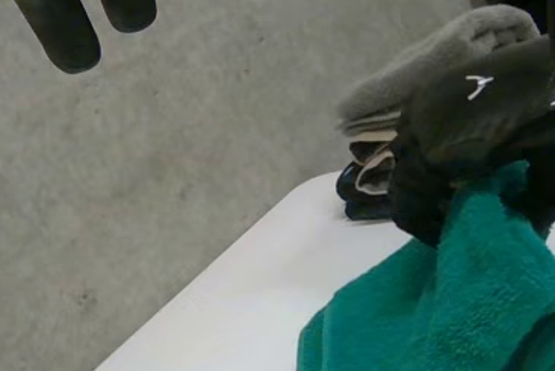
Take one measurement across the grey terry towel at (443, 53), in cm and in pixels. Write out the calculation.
Physical size: about 22.1 cm
Edges: (339, 105), (524, 13)
Size in pixels = sqrt((524 - 339)^2 + (105 - 13)^2) = 207 px
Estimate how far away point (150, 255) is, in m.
0.794
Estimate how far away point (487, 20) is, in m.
0.581
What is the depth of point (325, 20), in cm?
115.8
